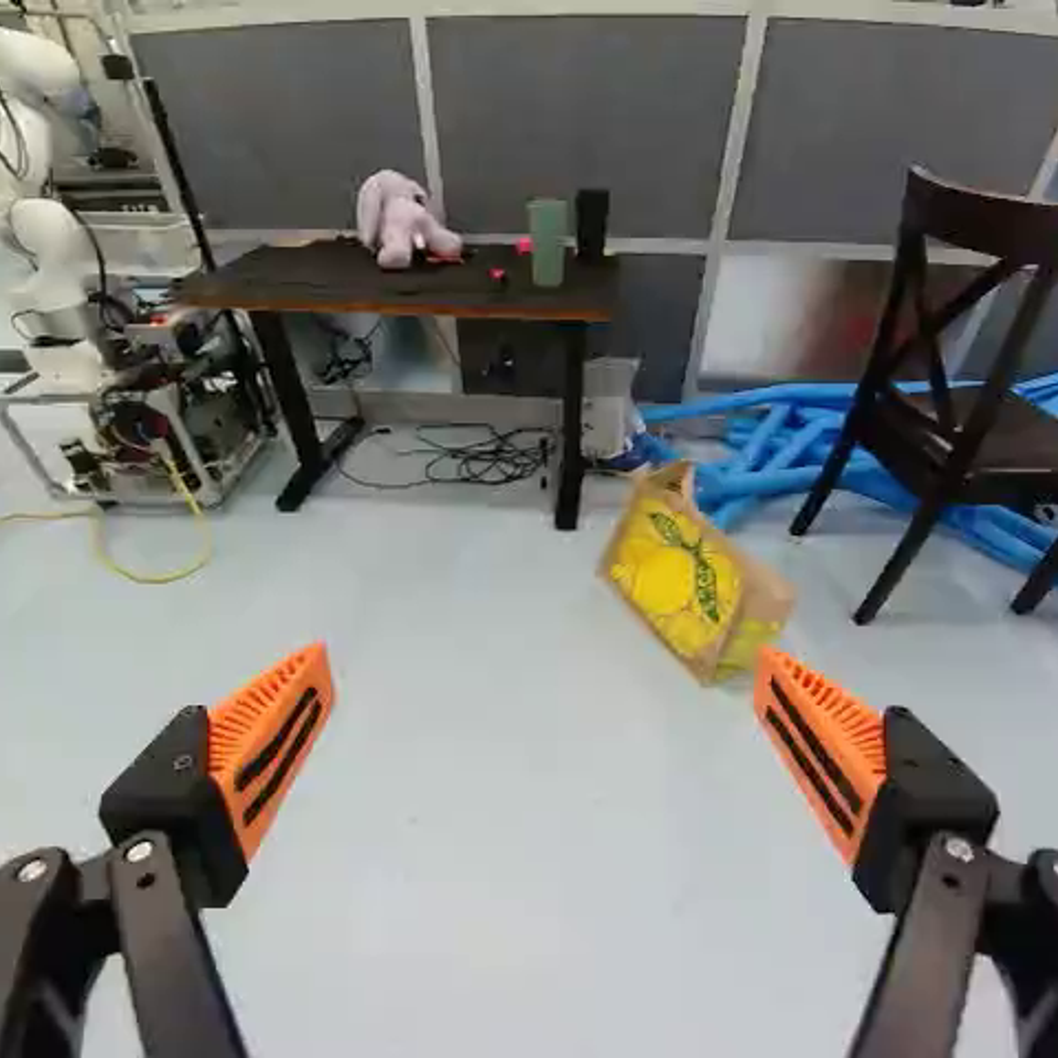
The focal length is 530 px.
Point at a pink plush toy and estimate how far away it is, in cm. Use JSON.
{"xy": [402, 214], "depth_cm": 134.3}
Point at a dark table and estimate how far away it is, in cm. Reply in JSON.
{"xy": [400, 283], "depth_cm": 126.4}
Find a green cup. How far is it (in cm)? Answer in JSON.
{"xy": [549, 241], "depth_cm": 117.4}
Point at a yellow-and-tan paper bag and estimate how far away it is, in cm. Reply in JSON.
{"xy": [695, 578], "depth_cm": 116.4}
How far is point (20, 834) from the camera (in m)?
0.909
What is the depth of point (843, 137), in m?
1.386
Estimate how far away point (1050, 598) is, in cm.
135.9
